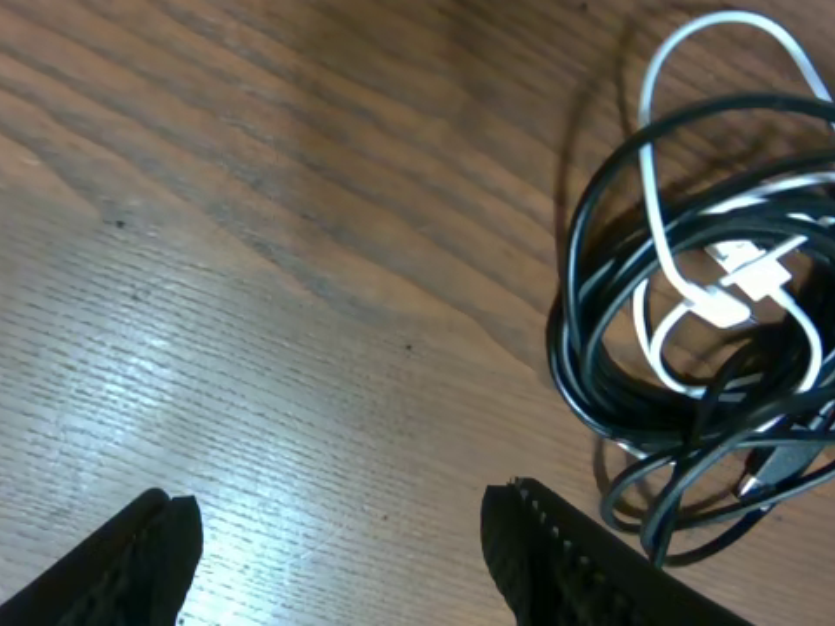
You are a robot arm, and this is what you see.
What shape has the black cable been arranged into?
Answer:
It is wound into a rounded, looped bundle.
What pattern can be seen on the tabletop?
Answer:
wood grain lines
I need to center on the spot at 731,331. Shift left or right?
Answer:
Right.
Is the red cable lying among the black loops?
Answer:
There is no red cable there; the one among the black loops is white.
